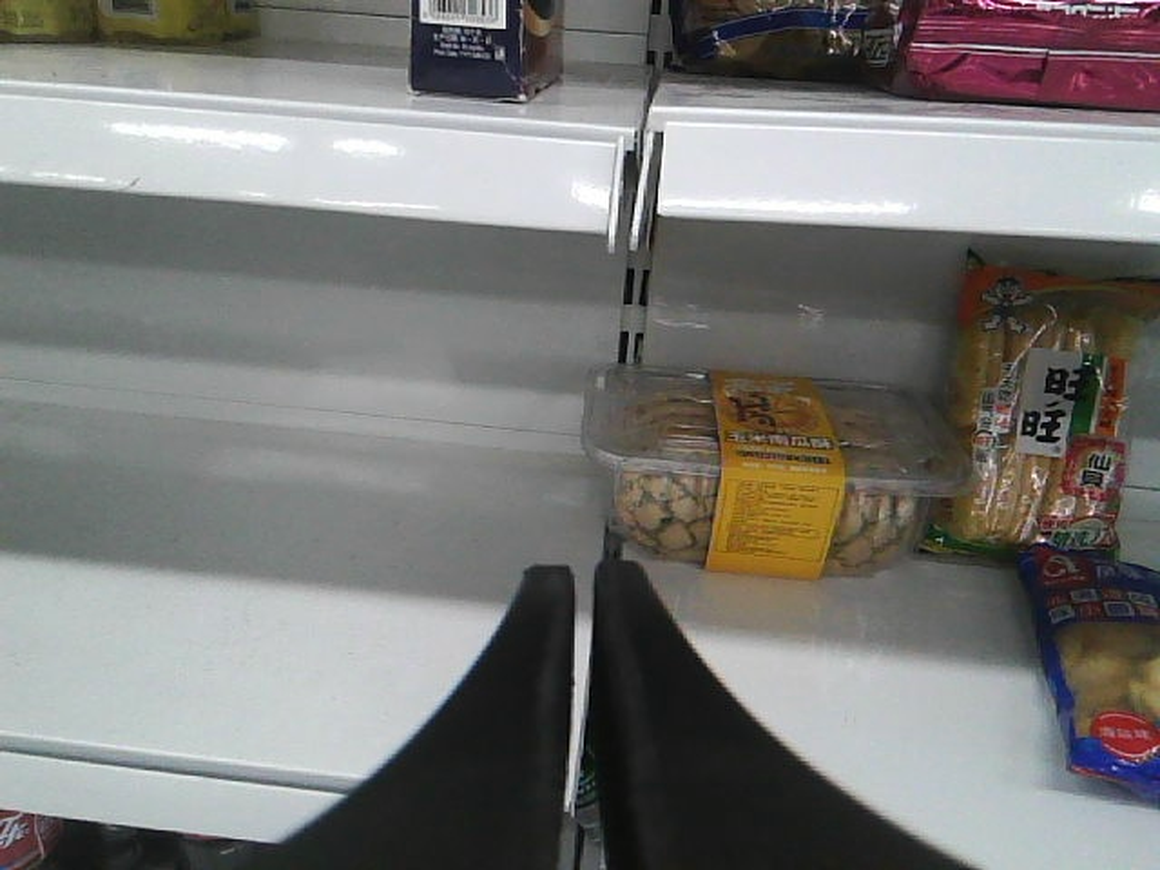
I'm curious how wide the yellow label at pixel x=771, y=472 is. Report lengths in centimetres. 7.2
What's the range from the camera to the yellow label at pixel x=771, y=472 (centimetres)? 52.7
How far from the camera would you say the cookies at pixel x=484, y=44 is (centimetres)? 31.8
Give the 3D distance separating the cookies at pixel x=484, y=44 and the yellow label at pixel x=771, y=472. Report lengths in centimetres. 30.4
